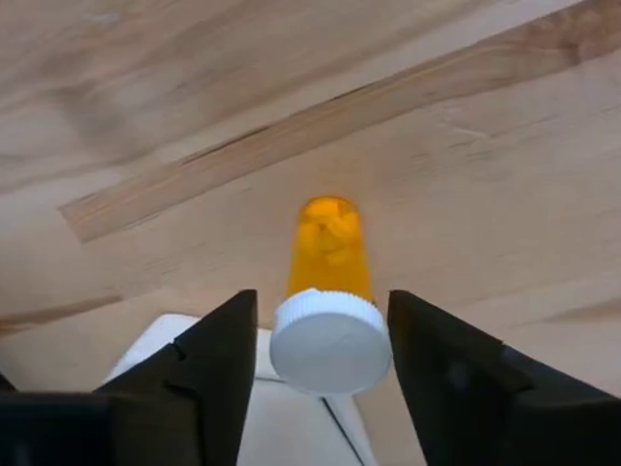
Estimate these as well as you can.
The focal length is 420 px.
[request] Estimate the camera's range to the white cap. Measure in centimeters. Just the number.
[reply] 9.0
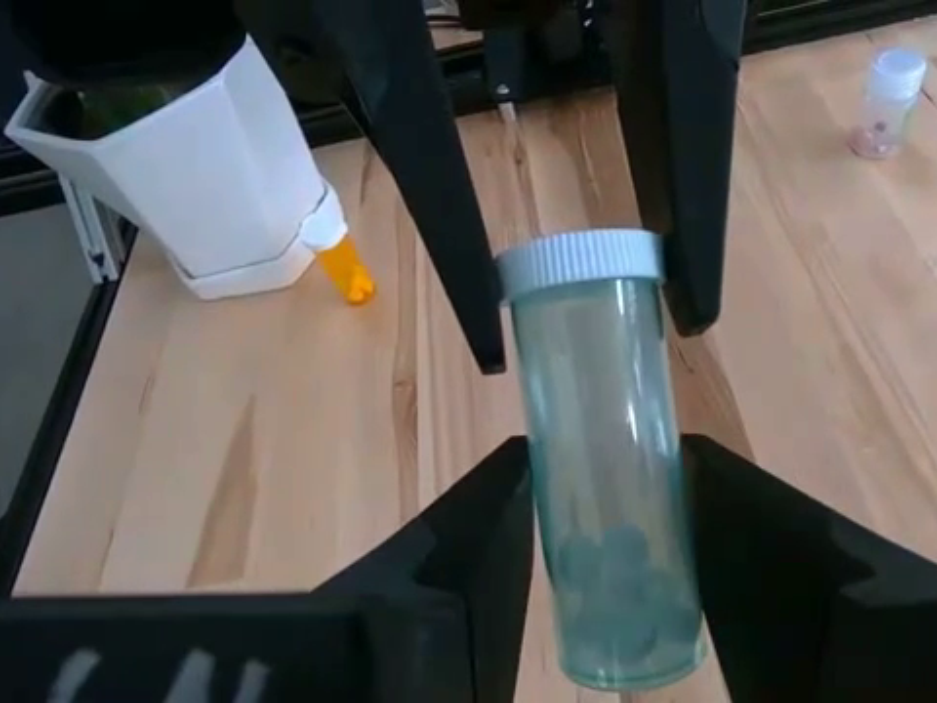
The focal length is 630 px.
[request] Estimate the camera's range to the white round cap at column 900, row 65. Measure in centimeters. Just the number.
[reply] 37.6
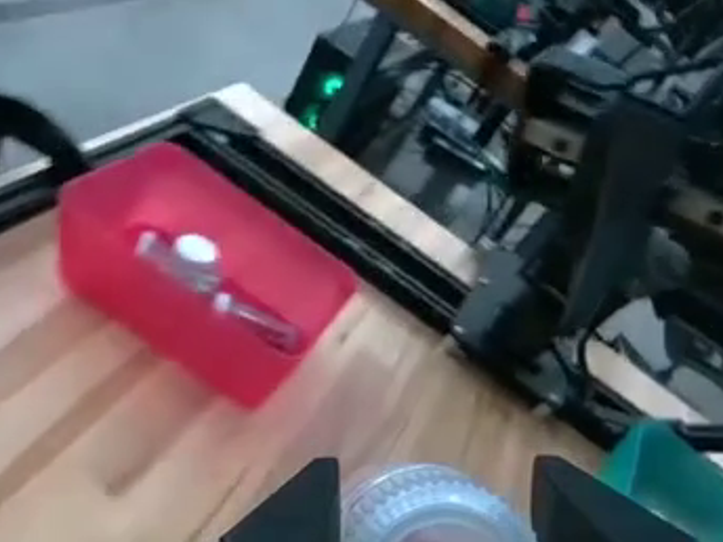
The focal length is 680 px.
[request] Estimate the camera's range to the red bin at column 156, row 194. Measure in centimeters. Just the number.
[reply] 52.2
